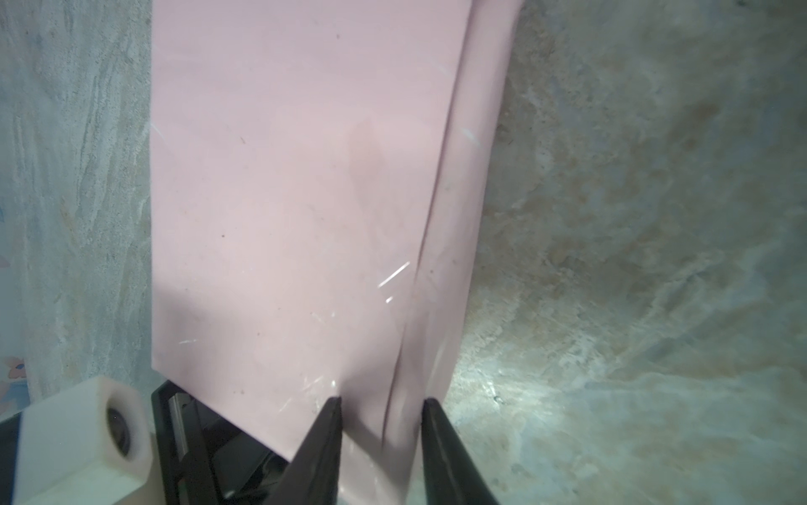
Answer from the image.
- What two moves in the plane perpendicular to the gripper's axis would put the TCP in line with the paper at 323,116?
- Move 1.7 centimetres to the left and 8.3 centimetres up.
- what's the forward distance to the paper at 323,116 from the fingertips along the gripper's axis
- Around 3.6 centimetres forward.
